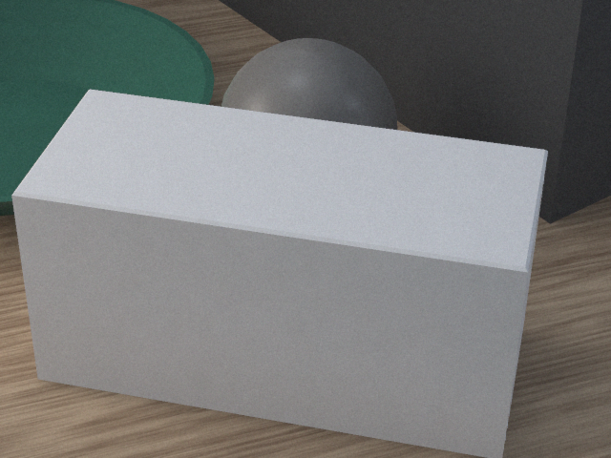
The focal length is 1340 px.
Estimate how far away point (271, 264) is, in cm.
32.7
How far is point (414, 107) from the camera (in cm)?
47.3
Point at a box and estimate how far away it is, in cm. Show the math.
Location: (283, 267)
Endpoints: (18, 234), (526, 305)
Apparent span = √((526 − 18)² + (305 − 234)²) = 513 px
True span ≈ 12.8 cm
Depth = focal length × true span ÷ apparent span = 1340 × 12.8 ÷ 513 = 33.4 cm
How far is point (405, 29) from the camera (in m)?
0.461
